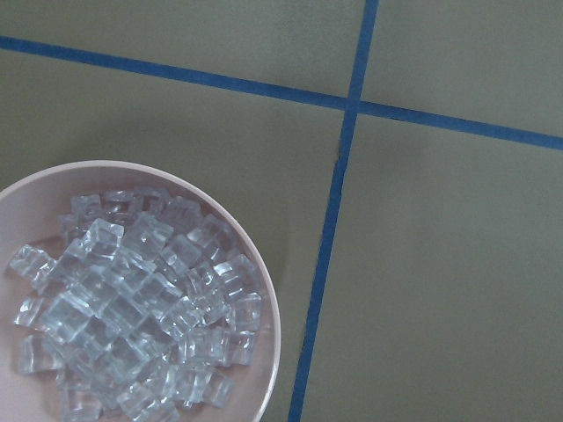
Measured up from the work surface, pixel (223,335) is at 50 mm.
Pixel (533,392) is 0 mm above the work surface.
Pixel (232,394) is 53 mm above the work surface.
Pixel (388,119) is 0 mm above the work surface.
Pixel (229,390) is 51 mm above the work surface.
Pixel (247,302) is 54 mm above the work surface.
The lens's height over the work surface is 327 mm.
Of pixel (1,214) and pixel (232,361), pixel (1,214) is higher.
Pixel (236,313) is 52 mm above the work surface.
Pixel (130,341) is 60 mm above the work surface.
